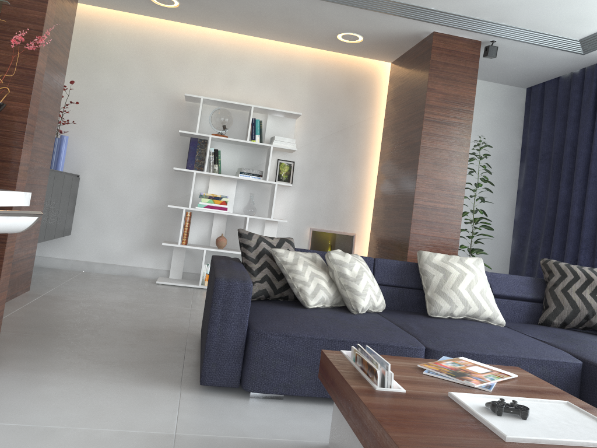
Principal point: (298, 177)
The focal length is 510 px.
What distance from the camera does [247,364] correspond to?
88.2 inches

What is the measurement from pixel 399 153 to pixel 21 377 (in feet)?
11.9

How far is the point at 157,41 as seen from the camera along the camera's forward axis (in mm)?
5197

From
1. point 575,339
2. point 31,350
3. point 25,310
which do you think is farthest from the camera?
point 25,310

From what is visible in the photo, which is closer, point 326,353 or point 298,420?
point 326,353

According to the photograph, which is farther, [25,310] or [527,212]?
[527,212]

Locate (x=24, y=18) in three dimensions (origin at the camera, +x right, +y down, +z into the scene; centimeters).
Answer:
(-117, -68, 220)

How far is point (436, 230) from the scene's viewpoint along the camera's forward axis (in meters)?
4.41

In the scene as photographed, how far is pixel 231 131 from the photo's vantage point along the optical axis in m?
5.29

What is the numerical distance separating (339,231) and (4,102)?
378cm

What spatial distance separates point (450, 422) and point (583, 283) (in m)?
2.50

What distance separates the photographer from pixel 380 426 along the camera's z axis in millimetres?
1251

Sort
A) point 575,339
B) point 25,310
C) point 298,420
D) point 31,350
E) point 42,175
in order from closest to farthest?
point 298,420
point 31,350
point 575,339
point 25,310
point 42,175

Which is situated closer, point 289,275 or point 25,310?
point 289,275

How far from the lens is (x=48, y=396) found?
198 cm

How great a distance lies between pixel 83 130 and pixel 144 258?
1380mm

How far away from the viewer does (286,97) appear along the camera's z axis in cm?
541

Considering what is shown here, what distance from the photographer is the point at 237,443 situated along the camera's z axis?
180 centimetres

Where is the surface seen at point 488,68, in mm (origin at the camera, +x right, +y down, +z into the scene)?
(1948, -1120, 5271)

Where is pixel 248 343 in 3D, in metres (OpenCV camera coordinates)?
(-0.22, 0.73, 2.28)

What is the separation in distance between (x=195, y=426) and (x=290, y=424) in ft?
1.24

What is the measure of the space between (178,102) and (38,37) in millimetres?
3102

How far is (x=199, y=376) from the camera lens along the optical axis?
2.44 m
